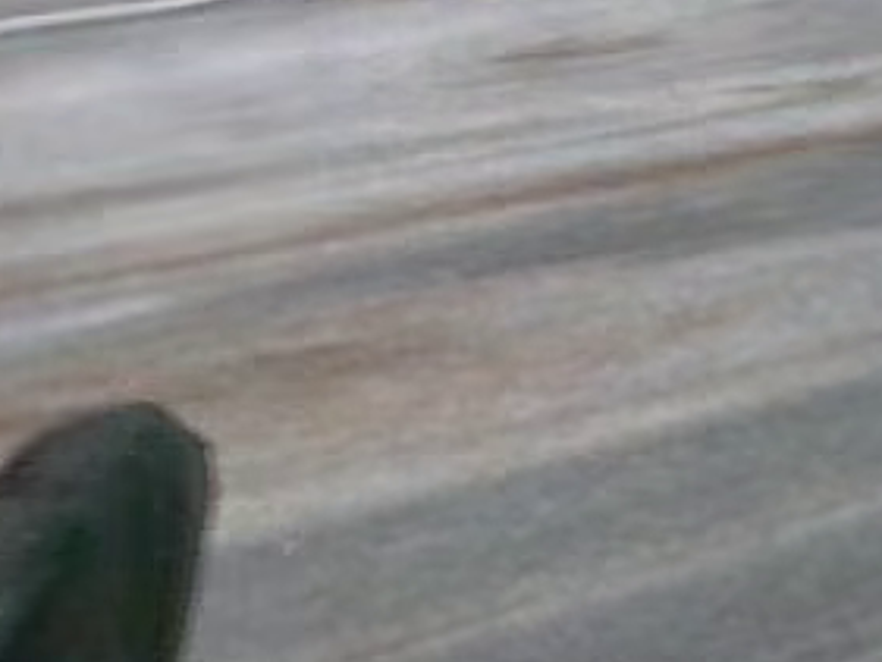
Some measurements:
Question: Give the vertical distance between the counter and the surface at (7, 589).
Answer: Measured up from the counter, the surface at (7, 589) is at 73mm.

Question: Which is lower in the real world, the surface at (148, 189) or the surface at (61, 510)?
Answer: Of the surface at (148, 189) and the surface at (61, 510), the surface at (148, 189) is lower.

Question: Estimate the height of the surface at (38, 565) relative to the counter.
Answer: Measured up from the counter, the surface at (38, 565) is at 72mm.

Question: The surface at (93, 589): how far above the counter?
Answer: Measured up from the counter, the surface at (93, 589) is at 67mm.

